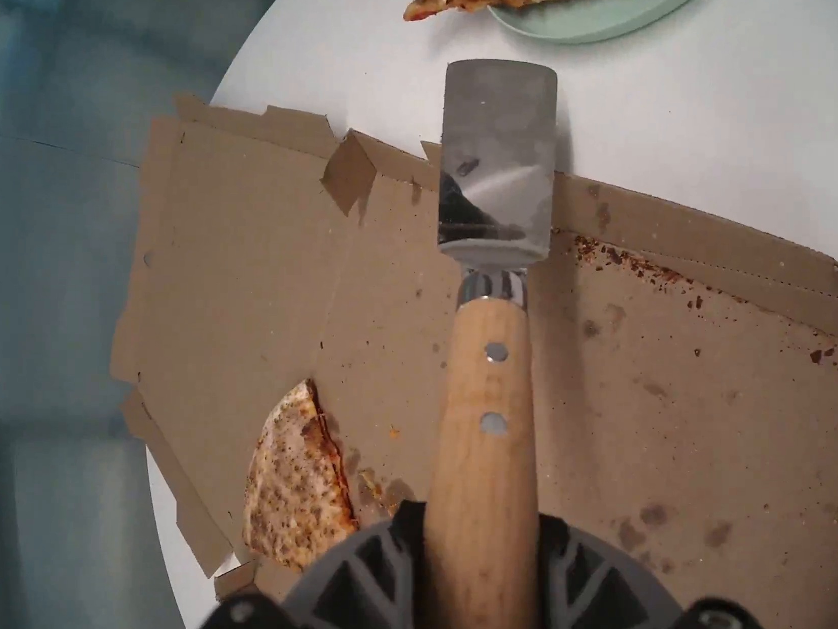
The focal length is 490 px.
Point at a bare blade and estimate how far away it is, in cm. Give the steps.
Pixel: (498, 120)
Edges: (441, 162), (554, 168)
Size in the image = sqrt((554 - 441)^2 + (168 - 162)^2) = 113 px
Actual size: about 5.2 cm
Distance = focal length * actual size / size in the image = 490 * 5.2 / 113 = 22.5 cm
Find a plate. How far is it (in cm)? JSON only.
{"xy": [623, 8], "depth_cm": 24.6}
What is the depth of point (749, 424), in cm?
21.4
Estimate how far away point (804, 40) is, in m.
0.197
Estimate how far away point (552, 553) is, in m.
0.103
